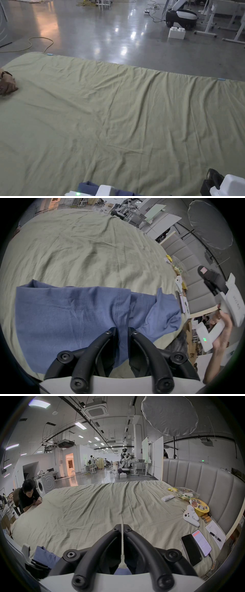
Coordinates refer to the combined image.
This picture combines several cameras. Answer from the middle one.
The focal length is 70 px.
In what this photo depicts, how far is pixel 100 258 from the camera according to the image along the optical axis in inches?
6.51

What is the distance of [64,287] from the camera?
0.328ft

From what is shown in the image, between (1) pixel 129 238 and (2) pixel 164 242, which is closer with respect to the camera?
(1) pixel 129 238

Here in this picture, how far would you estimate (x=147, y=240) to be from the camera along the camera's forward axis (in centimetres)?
55.1

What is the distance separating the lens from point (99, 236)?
0.197m

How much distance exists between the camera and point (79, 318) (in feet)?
0.338

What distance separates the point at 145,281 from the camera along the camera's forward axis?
239mm

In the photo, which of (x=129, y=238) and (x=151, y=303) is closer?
(x=151, y=303)

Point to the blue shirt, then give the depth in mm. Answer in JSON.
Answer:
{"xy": [68, 317], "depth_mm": 94}

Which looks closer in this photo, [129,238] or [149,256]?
[129,238]

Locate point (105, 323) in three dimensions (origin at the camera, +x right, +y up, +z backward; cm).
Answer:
(-2.9, -4.7, -11.8)

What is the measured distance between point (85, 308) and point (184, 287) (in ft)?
2.635

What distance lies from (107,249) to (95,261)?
0.070 m

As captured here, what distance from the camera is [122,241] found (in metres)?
0.261

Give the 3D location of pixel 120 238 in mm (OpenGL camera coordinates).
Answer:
(-11, 266, -265)

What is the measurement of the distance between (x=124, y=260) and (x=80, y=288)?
0.542 ft

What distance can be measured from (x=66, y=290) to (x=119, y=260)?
164 mm

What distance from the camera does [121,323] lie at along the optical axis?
0.123m
